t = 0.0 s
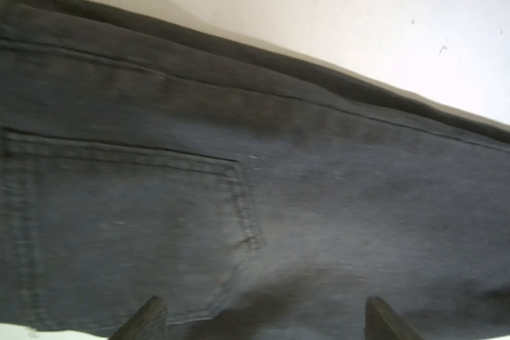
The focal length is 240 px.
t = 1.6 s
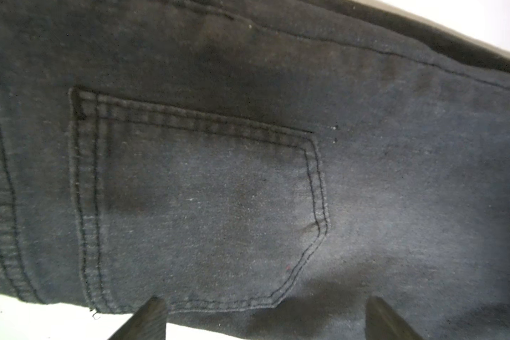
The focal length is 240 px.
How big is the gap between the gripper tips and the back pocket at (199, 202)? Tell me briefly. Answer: Something like 6.2 cm.
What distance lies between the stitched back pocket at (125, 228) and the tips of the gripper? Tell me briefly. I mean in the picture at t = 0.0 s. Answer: Around 9.6 cm, I'd say.
